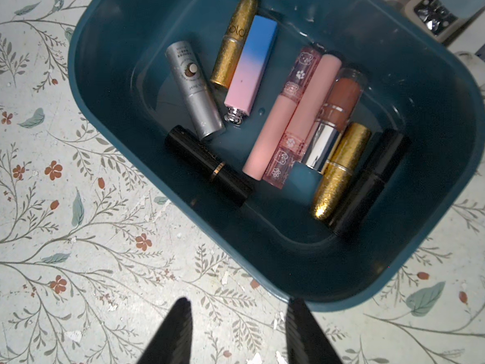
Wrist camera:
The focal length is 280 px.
Where does the storage box seen at (98,86) sit relative to the end effector, in its frame, along all three axes in metres? A rough figure will do. Reply in plain English. -> To bring the fingertips to the storage box seen at (98,86), the gripper must move 0.11 m left, 0.04 m up and 0.15 m forward.
